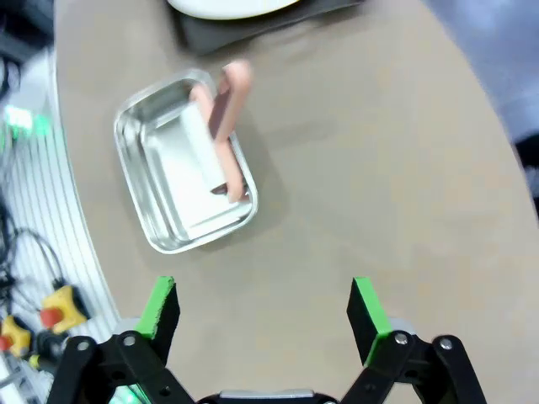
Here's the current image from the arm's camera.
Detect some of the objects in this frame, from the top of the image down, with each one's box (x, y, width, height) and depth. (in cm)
- black tray: [171, 0, 191, 56], 37.1 cm
- silver metal tray: [115, 69, 143, 185], 36.2 cm

